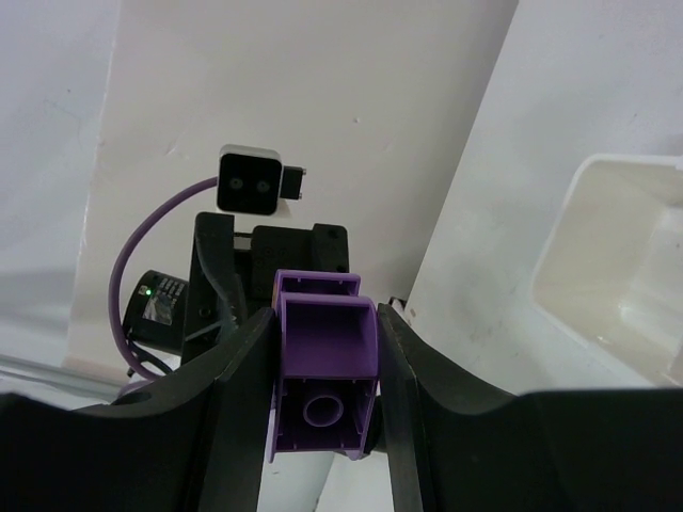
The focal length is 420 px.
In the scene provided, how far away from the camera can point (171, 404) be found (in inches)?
2.64

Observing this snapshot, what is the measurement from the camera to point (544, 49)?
46.6cm

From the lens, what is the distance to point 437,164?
0.71m

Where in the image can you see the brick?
(323, 357)

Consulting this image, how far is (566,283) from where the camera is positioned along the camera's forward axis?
267mm

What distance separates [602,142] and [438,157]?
15.50 inches

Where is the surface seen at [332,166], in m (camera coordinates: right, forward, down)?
(-0.019, 0.706, -0.154)

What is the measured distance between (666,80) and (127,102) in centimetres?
66.2

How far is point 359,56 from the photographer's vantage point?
65.8 centimetres

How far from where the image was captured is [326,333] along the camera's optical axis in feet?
0.46

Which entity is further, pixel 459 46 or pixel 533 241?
pixel 459 46

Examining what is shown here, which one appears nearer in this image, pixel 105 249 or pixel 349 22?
pixel 349 22

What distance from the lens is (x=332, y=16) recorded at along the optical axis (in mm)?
638

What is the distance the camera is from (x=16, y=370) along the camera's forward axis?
70.0 centimetres

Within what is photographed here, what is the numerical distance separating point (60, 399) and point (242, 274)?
2.129ft

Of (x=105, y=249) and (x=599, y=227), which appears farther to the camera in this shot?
(x=105, y=249)

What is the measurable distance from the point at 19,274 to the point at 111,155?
27.8 centimetres

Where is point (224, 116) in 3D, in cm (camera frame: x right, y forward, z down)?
(-18.7, 66.1, -22.4)
